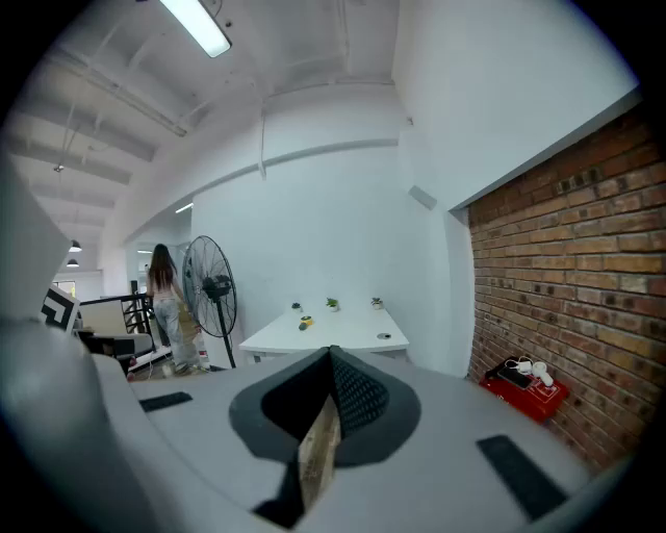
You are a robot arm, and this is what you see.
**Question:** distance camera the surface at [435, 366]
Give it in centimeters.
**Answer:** 104.0 cm

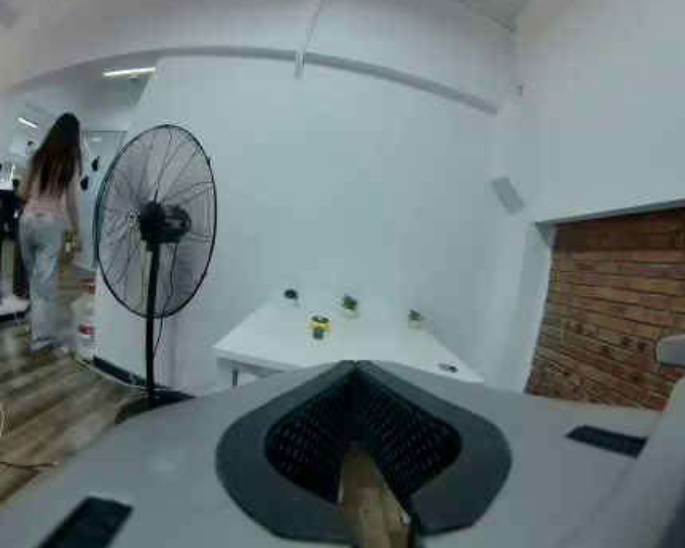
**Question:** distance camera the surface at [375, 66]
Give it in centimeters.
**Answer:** 102.4 cm

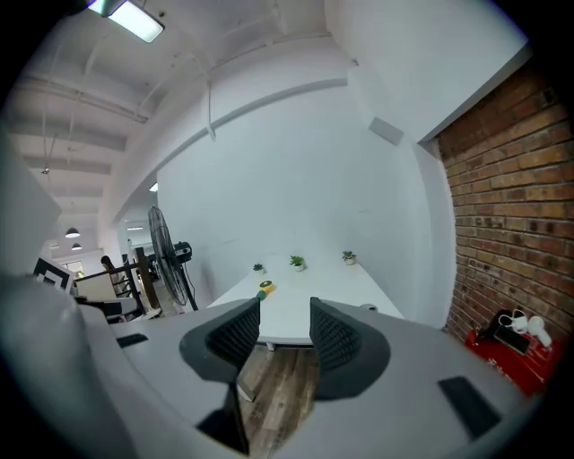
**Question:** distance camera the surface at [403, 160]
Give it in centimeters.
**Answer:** 66.9 cm

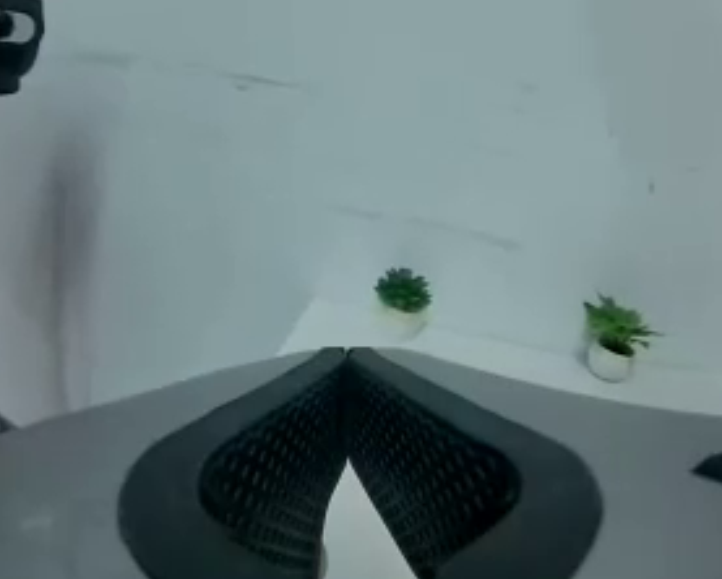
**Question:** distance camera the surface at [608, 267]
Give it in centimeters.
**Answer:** 48.8 cm

